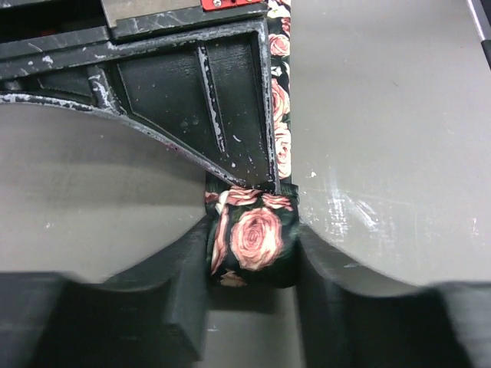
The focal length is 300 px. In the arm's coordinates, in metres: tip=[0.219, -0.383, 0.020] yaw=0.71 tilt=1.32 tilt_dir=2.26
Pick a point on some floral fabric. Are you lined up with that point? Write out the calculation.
Floral fabric: at (251, 248)
Where the gripper would land if lowered straight down: (251, 223)
Error right in the image ≈ -0.001 m
Error up in the image ≈ -0.021 m
Image right, in the arm's axes = (cos(yaw), sin(yaw)) = (cos(0.71), sin(0.71)) = (0.758, 0.652)
Image up, in the arm's axes = (-sin(yaw), cos(yaw)) = (-0.652, 0.758)
Move = error right × image right + error up × image up = -0.001 × (0.758, 0.652) + (-0.021) × (-0.652, 0.758) = (0.013, -0.017) m
New position = tip + move = (0.219, -0.383) + (0.013, -0.017) = (0.232, -0.400) m
Length of the move = √(0.013² + (-0.017)²) = 0.021 m
Lined up (within 0.02 m)? 0.021 ≥ 0.02, so no
